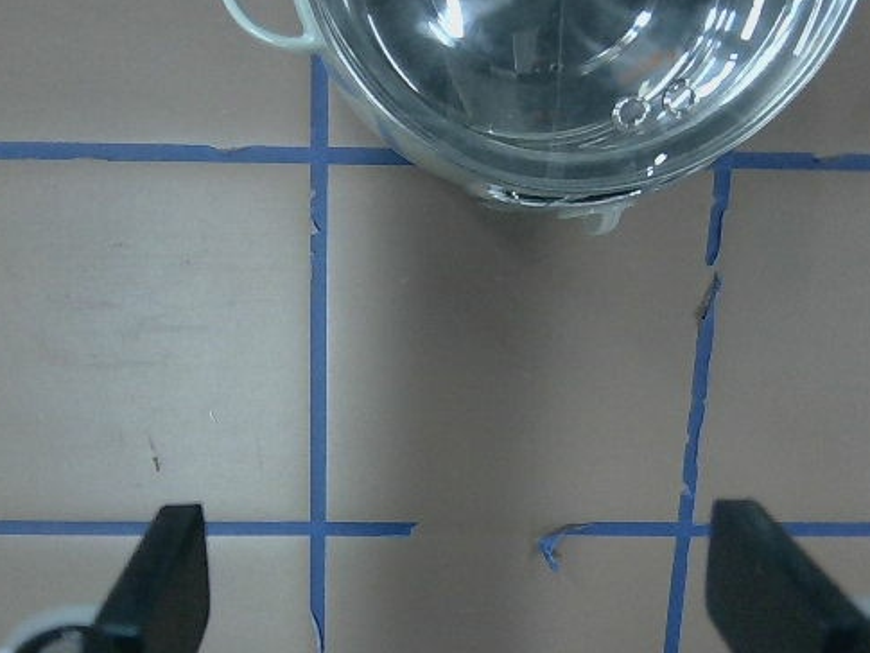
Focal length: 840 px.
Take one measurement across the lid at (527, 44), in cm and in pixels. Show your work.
Real size ≈ 21.2 cm
Edges: (329, 44), (831, 44)
Apparent size = 831 − 329 = 502 px
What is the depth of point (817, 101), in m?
0.486
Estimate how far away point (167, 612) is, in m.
0.120
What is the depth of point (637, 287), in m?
0.507
